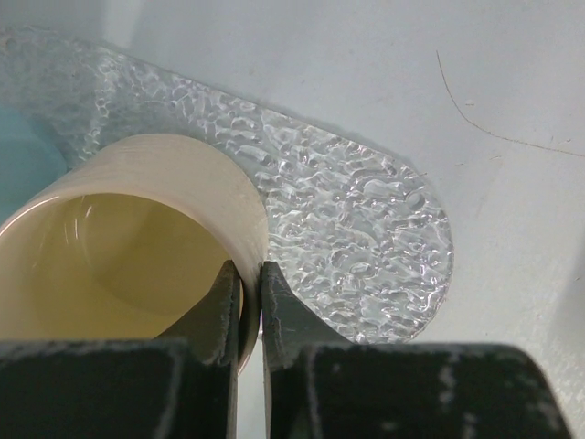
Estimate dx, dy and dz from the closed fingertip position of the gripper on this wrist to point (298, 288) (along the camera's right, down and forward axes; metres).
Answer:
(0.017, 0.018, 0.067)

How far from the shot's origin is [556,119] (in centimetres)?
19.5

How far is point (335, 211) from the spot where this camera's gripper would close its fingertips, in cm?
7.3

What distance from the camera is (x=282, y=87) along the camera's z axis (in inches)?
7.79

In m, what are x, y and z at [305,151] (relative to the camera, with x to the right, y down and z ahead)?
(0.006, -0.035, 0.203)

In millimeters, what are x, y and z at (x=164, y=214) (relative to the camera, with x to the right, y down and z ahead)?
(-60, -2, 178)

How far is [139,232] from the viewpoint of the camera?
0.570 feet

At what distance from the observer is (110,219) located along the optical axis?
168 mm

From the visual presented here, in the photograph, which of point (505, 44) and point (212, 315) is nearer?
point (212, 315)

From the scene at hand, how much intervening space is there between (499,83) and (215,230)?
0.158m

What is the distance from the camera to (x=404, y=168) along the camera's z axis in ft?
0.661

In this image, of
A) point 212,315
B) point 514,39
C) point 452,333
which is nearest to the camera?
point 212,315

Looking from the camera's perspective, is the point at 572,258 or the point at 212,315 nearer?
the point at 212,315

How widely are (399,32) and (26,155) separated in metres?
0.183

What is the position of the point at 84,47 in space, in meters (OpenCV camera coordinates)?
(-0.110, -0.092, 0.199)

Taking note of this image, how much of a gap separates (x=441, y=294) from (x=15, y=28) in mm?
268

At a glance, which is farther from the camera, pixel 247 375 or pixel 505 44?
pixel 247 375

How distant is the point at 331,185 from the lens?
0.205 meters

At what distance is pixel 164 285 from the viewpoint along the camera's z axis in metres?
0.173

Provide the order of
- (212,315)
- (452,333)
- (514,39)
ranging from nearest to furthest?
(212,315) < (514,39) < (452,333)

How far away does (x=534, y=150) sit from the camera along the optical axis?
198 mm

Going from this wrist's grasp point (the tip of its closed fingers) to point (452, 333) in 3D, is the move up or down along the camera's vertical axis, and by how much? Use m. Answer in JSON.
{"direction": "down", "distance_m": 0.041}

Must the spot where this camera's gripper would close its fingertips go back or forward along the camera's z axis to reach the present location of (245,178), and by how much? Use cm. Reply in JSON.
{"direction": "forward", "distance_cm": 4.6}

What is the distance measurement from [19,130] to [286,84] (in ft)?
0.420

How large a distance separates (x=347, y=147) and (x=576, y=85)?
0.107m

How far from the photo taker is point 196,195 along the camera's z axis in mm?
122

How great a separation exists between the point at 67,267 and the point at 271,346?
11.6 centimetres
